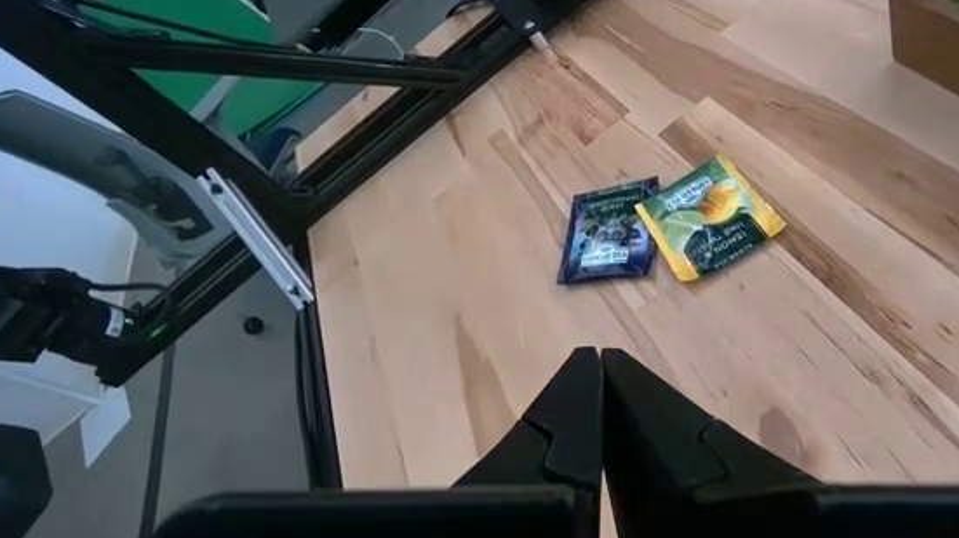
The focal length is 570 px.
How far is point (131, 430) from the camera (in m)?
2.178
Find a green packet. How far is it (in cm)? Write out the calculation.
Position in the image: (707, 218)
Endpoints: (661, 248), (754, 191)
Size in the image = √((754 - 661)² + (248 - 191)²) = 109 px
True size ≈ 6.4 cm
Distance = focal length × true size / size in the image = 570 × 6.4 / 109 = 33.5 cm
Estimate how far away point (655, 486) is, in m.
0.068
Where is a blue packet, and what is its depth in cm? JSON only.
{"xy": [610, 244], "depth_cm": 36.8}
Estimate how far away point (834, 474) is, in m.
0.242
